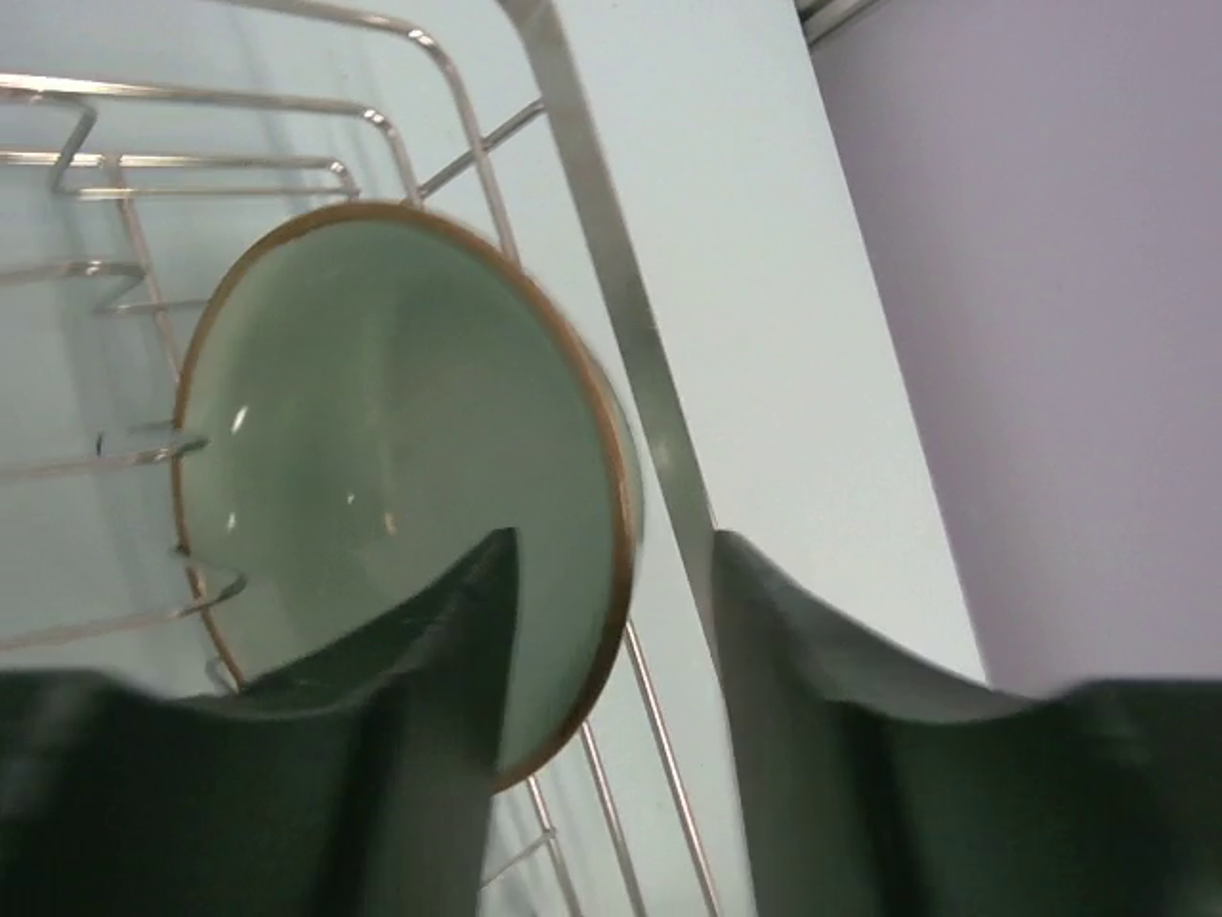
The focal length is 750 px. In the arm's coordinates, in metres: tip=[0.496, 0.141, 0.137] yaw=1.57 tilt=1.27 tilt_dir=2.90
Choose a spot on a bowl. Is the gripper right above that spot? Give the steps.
Bowl: at (382, 440)
Going straight down, the gripper lands at: (395, 603)
Gap right in the picture ~ -0.034 m
Gap up in the picture ~ 0.027 m
Picture right, in the arm's axes = (cos(yaw), sin(yaw)) = (cos(1.57), sin(1.57)) = (0.001, 1.000)
Picture up, in the arm's axes = (-sin(yaw), cos(yaw)) = (-1.000, 0.001)
Move = gap right * picture right + gap up * picture up = -0.034 * (0.001, 1.000) + 0.027 * (-1.000, 0.001) = (-0.027, -0.034) m
Goal = tip + move = (0.496, 0.141) + (-0.027, -0.034) = (0.469, 0.107) m
Length of the move = sqrt((-0.027)**2 + (-0.034)**2) = 0.043 m
Lined up (within 0.02 m)? 0.043 >= 0.02, so no
